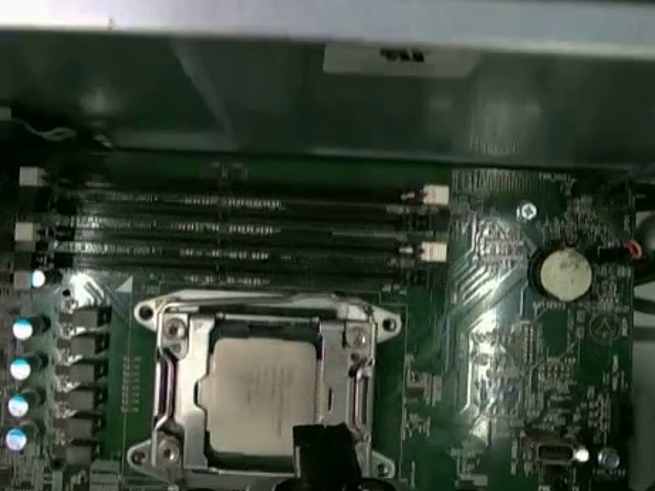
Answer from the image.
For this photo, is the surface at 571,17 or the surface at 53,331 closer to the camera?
the surface at 571,17

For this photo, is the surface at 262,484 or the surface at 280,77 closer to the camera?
the surface at 280,77

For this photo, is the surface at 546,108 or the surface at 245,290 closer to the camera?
the surface at 546,108

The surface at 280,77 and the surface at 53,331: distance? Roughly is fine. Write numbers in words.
one hundred forty-eight millimetres

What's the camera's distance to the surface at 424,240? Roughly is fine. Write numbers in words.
two hundred twelve millimetres

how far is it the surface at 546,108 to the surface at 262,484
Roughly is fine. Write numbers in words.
one hundred sixty-two millimetres

